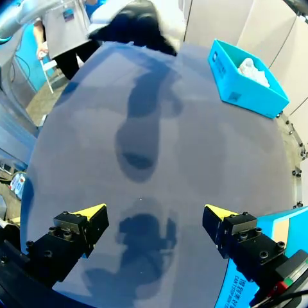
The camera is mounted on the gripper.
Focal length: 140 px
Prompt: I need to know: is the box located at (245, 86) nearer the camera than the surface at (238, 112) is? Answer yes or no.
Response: yes

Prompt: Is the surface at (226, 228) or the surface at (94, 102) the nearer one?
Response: It's the surface at (226, 228).

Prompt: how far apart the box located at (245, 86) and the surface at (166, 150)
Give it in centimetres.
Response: Looks like 35.8 cm.

